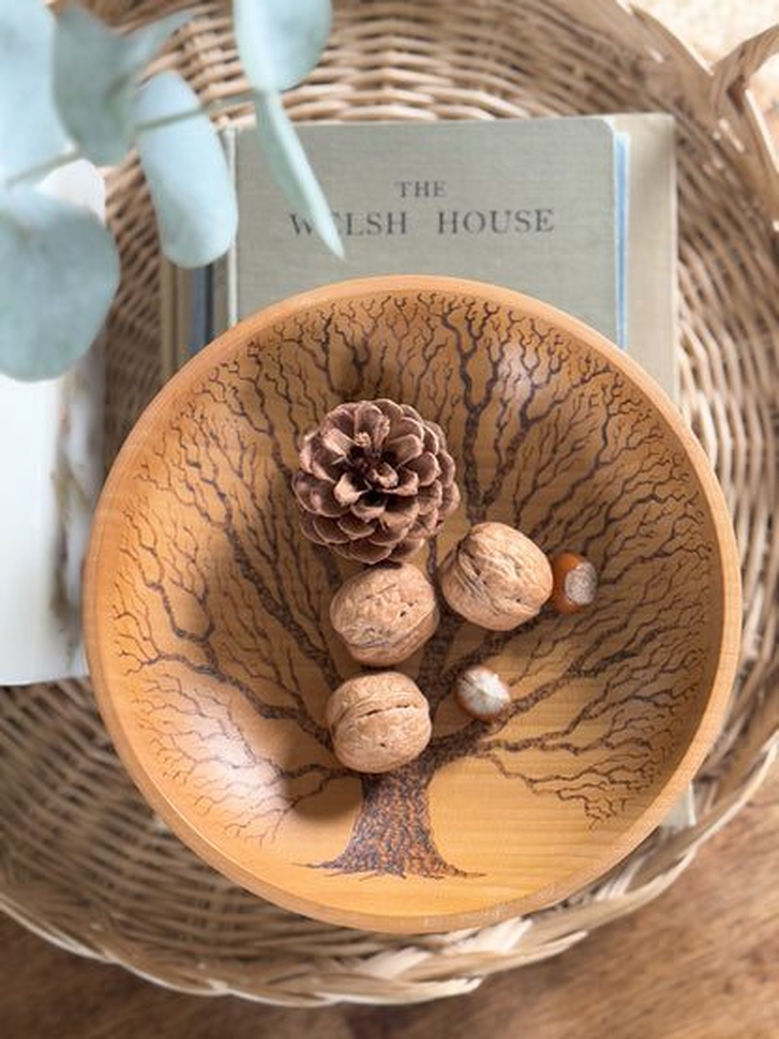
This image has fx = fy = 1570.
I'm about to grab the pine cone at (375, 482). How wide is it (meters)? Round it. 0.06 m
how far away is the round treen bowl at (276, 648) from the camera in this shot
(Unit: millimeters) 605 mm
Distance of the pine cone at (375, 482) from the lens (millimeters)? 549 mm
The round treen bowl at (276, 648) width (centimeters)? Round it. 24 cm
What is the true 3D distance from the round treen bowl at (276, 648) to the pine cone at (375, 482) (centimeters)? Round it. 9 cm
